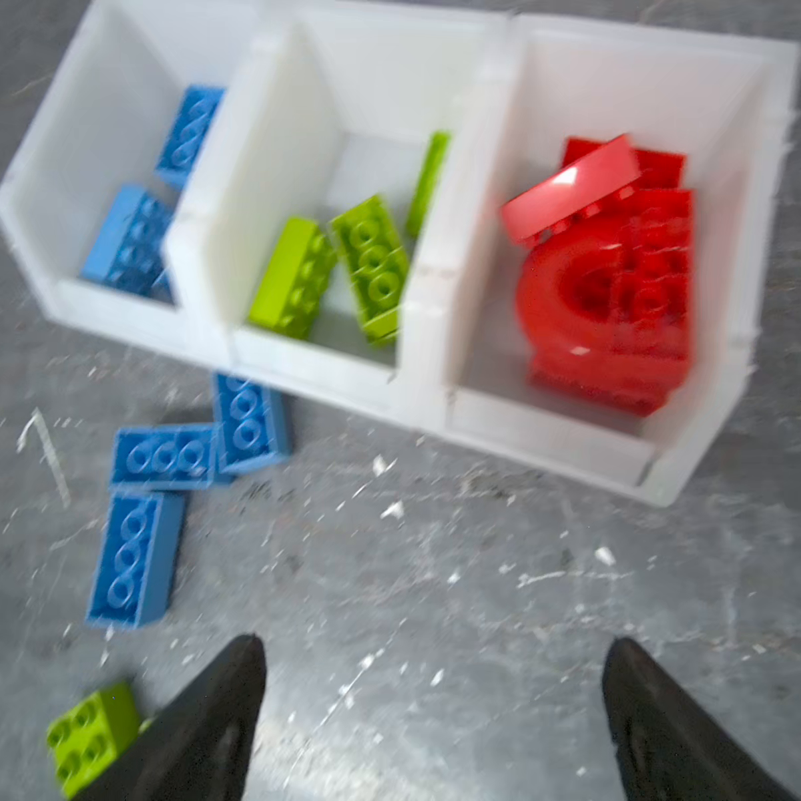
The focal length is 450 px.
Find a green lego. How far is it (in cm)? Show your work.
Position in the image: (296, 276)
Edges: (267, 266), (325, 288)
Size in pixels = sqrt((325 - 267)^2 + (288 - 266)^2) = 62 px
Actual size: about 3.4 cm
Depth = focal length * actual size / size in pixels = 450 * 3.4 / 62 = 24.7 cm
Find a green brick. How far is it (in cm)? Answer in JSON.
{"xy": [363, 229], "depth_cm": 24.4}
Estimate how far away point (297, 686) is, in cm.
23.4
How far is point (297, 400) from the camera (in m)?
0.270
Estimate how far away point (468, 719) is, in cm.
22.0
